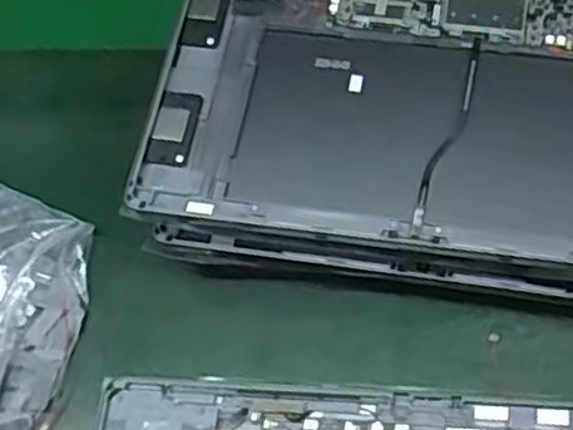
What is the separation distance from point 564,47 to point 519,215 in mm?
89

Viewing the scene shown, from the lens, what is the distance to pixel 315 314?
371 mm

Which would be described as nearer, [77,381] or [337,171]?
[337,171]

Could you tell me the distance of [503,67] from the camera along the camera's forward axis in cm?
35.6

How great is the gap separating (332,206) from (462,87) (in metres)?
0.084

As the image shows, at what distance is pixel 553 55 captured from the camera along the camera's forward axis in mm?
354

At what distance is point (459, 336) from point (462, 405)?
45 millimetres

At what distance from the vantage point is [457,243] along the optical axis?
0.321m

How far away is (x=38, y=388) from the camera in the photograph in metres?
0.382

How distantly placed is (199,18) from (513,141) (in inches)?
6.44

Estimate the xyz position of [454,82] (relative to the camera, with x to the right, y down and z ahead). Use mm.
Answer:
(78, -62, 357)

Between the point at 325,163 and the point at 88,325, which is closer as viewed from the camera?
the point at 325,163

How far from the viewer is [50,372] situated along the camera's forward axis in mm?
385

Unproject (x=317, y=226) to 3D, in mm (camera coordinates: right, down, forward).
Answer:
(14, 5, 335)

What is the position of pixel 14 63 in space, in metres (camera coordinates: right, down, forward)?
(-0.155, -0.087, 0.473)

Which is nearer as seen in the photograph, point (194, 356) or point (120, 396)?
point (120, 396)

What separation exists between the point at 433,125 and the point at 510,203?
0.051 m

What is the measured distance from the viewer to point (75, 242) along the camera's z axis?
0.405 m

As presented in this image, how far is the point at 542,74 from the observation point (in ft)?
1.153

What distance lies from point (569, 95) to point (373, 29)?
3.88 inches

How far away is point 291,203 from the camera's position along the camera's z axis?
343mm
